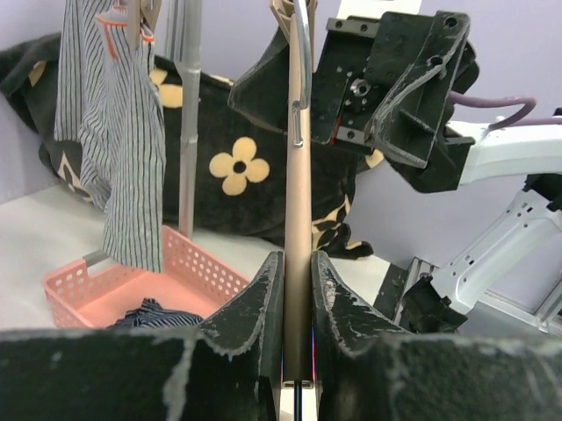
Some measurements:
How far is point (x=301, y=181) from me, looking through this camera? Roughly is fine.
About 16 cm.
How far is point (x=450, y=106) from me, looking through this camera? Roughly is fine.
About 35 cm.
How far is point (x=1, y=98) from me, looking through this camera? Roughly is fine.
About 68 cm.
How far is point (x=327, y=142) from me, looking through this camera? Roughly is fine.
About 28 cm.
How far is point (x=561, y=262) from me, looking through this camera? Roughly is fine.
About 75 cm.
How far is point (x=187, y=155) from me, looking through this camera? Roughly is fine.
About 57 cm.
